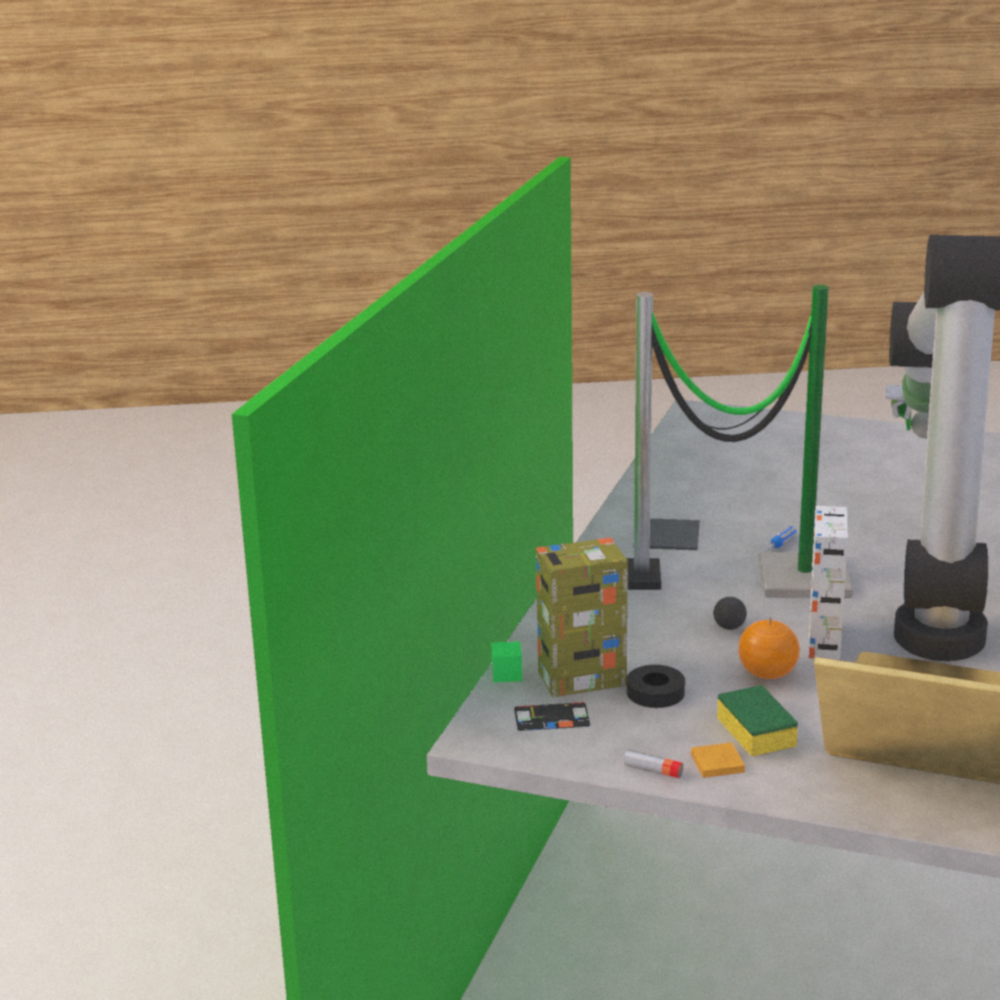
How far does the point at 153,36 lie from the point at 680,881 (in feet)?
9.42

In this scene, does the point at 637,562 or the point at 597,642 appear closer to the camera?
the point at 597,642

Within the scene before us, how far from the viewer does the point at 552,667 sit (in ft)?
6.91

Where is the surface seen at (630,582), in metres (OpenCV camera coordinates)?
(0.174, 0.110, 2.364)

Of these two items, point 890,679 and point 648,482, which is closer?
point 890,679

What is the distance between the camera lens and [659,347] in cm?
225.4

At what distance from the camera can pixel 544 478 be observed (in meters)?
2.97

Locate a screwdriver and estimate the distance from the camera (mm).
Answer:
(782, 538), 2468 mm

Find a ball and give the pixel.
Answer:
(730,613)

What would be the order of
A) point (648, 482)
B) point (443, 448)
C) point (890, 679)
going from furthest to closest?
point (443, 448)
point (648, 482)
point (890, 679)

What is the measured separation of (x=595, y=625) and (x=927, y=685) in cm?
44.1

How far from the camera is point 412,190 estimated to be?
5080mm

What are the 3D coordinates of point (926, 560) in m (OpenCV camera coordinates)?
(0.519, 0.074, 2.156)

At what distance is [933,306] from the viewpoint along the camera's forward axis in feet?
6.82

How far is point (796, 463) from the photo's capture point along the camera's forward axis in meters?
2.74

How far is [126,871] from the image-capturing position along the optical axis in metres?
3.21

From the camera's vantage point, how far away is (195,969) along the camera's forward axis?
9.719 ft

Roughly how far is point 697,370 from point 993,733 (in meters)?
3.60

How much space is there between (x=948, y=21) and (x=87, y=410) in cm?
273.3
